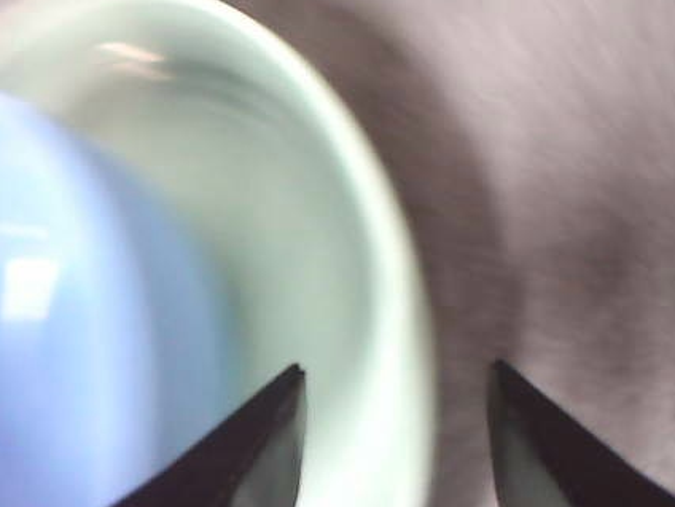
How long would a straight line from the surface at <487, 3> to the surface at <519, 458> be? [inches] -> roughly 4.1 in
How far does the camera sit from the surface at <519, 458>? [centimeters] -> 9.9 cm.
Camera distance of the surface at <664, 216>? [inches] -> Somewhere near 5.4 in.
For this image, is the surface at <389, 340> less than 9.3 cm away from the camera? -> no
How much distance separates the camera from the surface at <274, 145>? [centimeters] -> Roughly 18.9 cm.
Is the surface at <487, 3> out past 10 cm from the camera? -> yes
